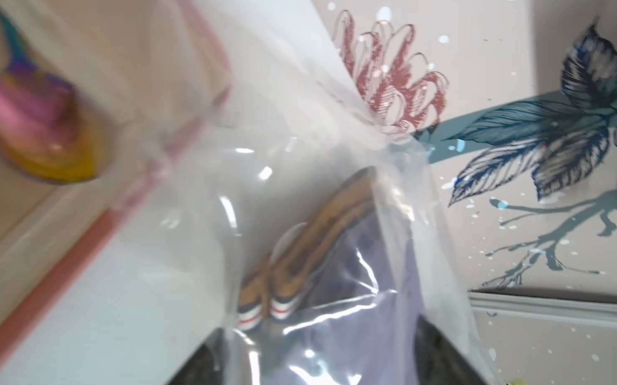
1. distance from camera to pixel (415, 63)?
Depth: 38.3 centimetres.
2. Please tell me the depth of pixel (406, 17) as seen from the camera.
About 34.1 centimetres.
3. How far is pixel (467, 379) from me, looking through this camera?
About 7.0 centimetres from the camera.
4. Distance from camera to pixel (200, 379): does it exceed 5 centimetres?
Yes.
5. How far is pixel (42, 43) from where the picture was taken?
Pixel (42, 43) sits about 13.1 centimetres away.
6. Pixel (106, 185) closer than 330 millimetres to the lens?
Yes.
